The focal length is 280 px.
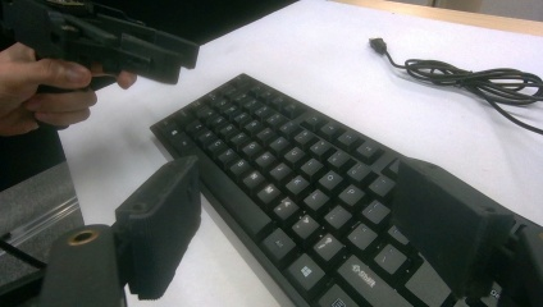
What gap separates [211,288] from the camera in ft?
0.588

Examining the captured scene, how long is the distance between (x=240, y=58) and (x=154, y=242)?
38.2cm

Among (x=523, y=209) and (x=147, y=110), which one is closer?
(x=523, y=209)

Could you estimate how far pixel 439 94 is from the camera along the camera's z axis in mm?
280

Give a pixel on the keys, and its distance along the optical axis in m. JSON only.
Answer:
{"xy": [288, 159], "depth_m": 0.220}

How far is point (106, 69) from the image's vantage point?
19.5 centimetres

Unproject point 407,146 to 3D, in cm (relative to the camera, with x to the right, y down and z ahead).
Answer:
(11.7, -0.6, 23.8)

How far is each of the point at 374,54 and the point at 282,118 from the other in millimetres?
187

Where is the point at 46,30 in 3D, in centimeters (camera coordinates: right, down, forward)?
(-14.7, -8.1, 18.1)

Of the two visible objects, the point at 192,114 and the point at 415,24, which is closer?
the point at 192,114

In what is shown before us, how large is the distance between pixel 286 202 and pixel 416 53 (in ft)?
0.909

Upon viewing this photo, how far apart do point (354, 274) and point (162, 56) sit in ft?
0.615

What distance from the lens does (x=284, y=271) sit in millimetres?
161

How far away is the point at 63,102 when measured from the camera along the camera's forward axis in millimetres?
238

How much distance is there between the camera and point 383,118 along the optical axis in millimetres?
268

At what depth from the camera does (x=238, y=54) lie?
1.389ft

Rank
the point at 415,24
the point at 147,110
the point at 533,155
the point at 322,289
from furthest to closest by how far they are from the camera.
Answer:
the point at 415,24, the point at 147,110, the point at 533,155, the point at 322,289

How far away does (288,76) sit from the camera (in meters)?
0.355
